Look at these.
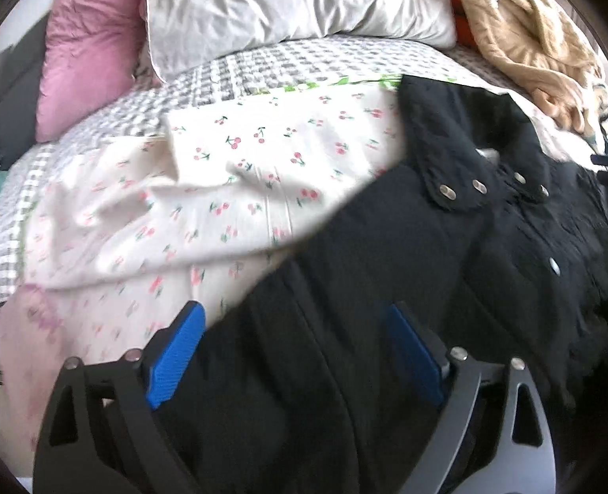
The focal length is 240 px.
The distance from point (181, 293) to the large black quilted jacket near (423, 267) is 19 cm.
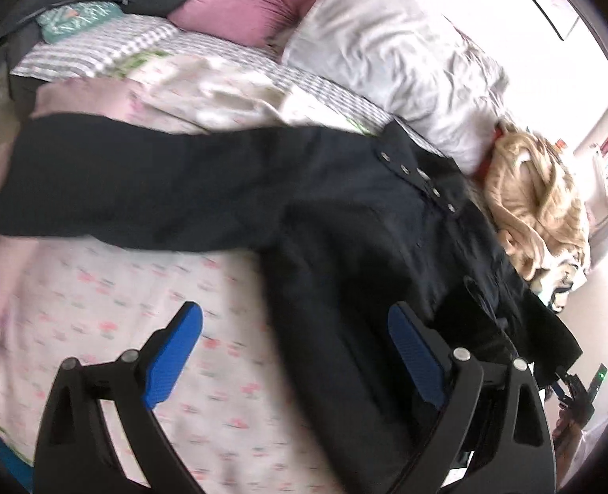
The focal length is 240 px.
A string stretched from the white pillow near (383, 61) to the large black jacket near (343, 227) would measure 57 cm.
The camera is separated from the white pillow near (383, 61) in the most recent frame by 52 cm.
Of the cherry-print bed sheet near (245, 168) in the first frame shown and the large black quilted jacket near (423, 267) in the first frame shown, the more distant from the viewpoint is the cherry-print bed sheet.
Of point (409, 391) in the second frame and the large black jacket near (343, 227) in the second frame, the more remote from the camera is the large black jacket near (343, 227) in the second frame.
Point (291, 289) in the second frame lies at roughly 24 cm from the camera.
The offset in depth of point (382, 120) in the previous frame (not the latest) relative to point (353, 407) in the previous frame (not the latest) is 9 cm.
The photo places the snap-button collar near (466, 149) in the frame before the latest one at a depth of 20 cm.
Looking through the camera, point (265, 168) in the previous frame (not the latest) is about 19 cm away.
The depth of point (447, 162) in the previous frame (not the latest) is 19 cm.
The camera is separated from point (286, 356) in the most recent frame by 22 cm.
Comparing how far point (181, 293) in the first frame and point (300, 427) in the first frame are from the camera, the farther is point (181, 293) in the first frame.
